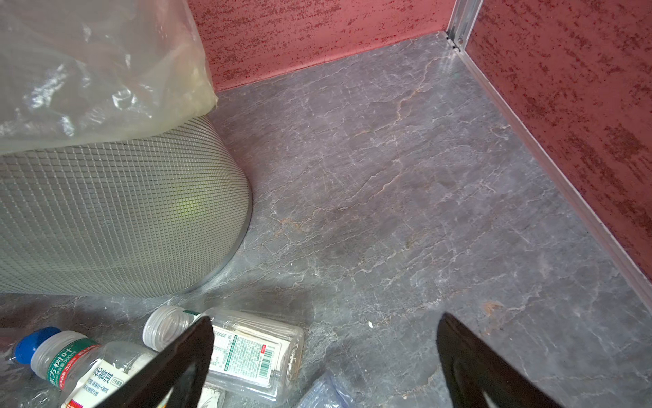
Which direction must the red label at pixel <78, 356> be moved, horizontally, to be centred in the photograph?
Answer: Right
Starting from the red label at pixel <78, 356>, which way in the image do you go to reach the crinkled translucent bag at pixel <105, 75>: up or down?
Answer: Up
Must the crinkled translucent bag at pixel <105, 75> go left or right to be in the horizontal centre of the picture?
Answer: Right
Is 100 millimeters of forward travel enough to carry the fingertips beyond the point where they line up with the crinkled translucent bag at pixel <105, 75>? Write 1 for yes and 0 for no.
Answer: 1
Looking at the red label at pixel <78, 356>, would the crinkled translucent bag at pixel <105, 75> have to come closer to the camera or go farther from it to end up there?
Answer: Farther
